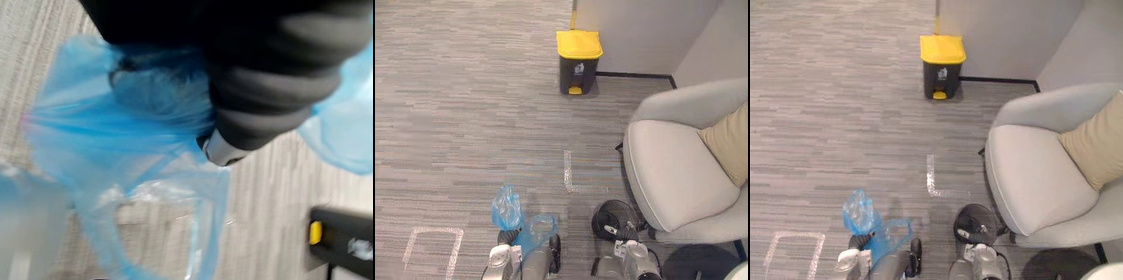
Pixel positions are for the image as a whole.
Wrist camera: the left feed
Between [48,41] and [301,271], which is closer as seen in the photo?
[48,41]

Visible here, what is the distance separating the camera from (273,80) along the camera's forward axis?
0.159ft

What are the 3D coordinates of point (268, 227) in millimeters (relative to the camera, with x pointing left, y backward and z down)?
(-434, -932, 466)

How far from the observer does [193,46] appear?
0.082 m

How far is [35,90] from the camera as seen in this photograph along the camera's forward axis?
0.456 m

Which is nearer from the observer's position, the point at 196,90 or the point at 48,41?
the point at 196,90

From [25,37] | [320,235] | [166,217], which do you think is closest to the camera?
[25,37]

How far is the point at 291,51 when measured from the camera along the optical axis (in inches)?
1.66

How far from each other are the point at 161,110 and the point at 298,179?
127.7 cm

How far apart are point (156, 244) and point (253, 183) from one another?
540mm

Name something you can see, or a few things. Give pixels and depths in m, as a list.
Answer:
- blue bag (132, 117): 0.140 m

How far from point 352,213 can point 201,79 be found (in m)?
1.243

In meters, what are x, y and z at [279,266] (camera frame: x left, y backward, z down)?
(-0.522, -0.970, 0.705)

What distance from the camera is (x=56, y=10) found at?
491 millimetres

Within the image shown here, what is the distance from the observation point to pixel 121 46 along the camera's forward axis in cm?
9.3

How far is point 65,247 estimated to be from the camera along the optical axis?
0.455 meters

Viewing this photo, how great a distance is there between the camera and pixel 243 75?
0.167ft

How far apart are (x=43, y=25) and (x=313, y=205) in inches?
63.33
